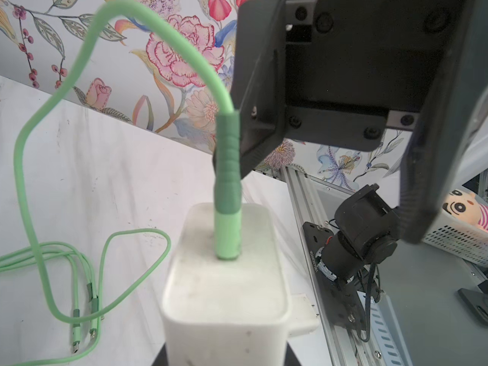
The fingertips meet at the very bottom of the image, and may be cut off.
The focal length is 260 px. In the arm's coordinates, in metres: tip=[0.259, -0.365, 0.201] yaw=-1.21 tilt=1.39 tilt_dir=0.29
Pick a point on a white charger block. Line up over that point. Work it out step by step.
White charger block: at (225, 298)
Going straight down, the gripper lands at: (227, 348)
Error right in the picture: about -0.016 m
Error up in the picture: about -0.009 m (as if seen from straight overhead; perspective puts the point's pixel above the landing spot)
Picture right, in the arm's axes = (cos(yaw), sin(yaw)) = (cos(-1.21), sin(-1.21)) = (0.353, -0.936)
Picture up, in the arm's axes = (-sin(yaw), cos(yaw)) = (0.936, 0.353)
Move = error right * picture right + error up * picture up = -0.016 * (0.353, -0.936) + (-0.009) * (0.936, 0.353) = (-0.014, 0.012) m
Goal = tip + move = (0.259, -0.365) + (-0.014, 0.012) = (0.245, -0.353) m
Distance to move = sqrt((-0.014)^2 + 0.012^2) = 0.018 m
Lined up before moving (within 0.02 m)? 0.018 < 0.02, so yes
